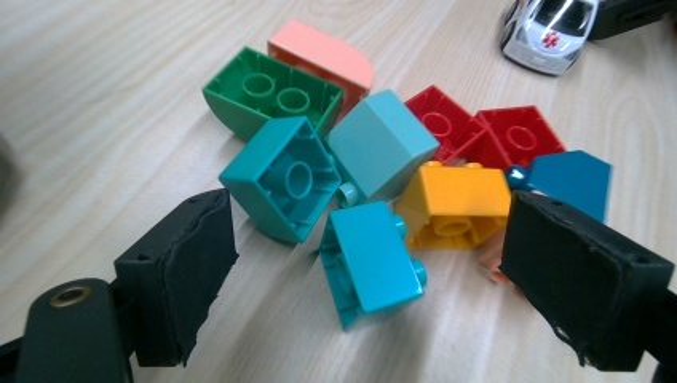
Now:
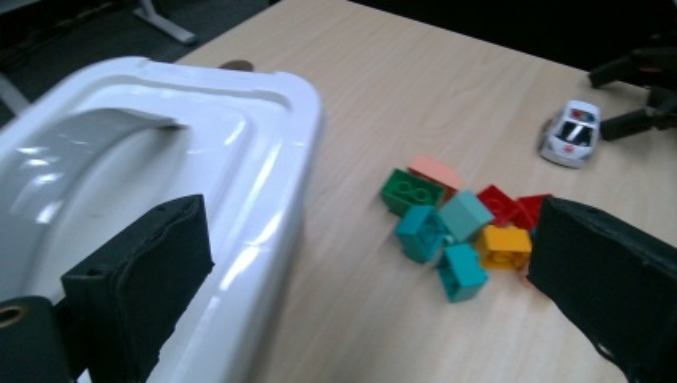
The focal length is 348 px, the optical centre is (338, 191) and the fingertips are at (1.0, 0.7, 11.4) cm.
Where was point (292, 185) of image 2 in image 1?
out of view
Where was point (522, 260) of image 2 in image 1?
[488, 233]
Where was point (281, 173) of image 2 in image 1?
out of view
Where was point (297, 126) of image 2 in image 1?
out of view
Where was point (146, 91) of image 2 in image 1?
out of view
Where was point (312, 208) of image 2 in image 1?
[64, 128]
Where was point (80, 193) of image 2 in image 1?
out of view
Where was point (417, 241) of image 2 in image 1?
[266, 197]
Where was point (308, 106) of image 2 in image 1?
out of view
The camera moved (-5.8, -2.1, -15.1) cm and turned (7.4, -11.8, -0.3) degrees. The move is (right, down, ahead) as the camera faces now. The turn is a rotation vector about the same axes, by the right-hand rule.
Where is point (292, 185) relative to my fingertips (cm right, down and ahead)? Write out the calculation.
Match in image 1: out of view, so can't triangulate
Estimated depth ≈ 16.7 cm
Right of the camera = (x − centre x) × depth ÷ focal length = (292 − 338) × 16.7 ÷ 348 = -2.2 cm
Down from the camera = (y − centre y) × depth ÷ focal length = (185 − 191) × 16.7 ÷ 348 = -0.3 cm
Offset = (right, down, depth) − fingertips = (-2.2, -0.3, 16.7) − (1.0, 0.7, 11.4) = (-3.2, -1.0, 5.3) cm
Between the fingers? no
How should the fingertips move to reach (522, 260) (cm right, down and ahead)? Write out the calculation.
Match in image 1: (488, 233)
Lens distortion: small
Corrected for the turn = (488, 233) rotated by (-7.4, 11.8, 0.3) degrees = (588, 289)
Parallax in x = 588 − 522 = 66 px
Pixels from centre = 588 − 338 = 250 px
Depth = (focal length × move right − pixels from centre × move ahead) ÷ parallax = (348 × (-5.8) − 250 × (-15.1)) ÷ 66 = (-2018.4 − (-3775)) ÷ 66 = 1756.6 ÷ 66 = 26.6 cm
Right of the camera ≈ 14.2 cm
Down from the camera ≈ 5.4 cm
Offset = (right, down, depth) − fingertips = (14.2, 5.4, 26.6) − (1.0, 0.7, 11.4) = (13.2, 4.7, 15.2) cm
Between the fingers? no
